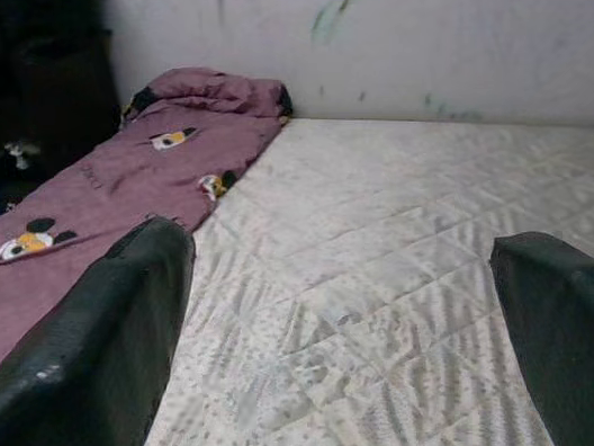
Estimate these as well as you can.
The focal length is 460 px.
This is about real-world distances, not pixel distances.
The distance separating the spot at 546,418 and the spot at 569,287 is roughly 27 mm.
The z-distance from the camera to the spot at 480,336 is 591 mm.
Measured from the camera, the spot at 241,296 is 697 mm away.
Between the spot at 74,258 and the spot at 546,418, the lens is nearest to the spot at 546,418.
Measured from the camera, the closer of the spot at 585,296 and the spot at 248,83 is the spot at 585,296.
